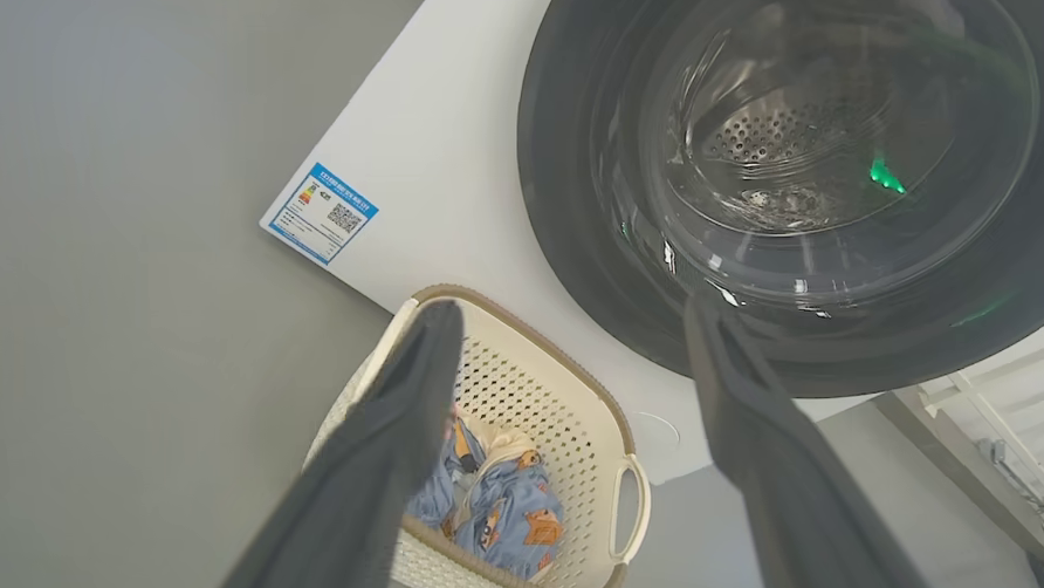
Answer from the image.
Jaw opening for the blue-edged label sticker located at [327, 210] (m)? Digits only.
0.065
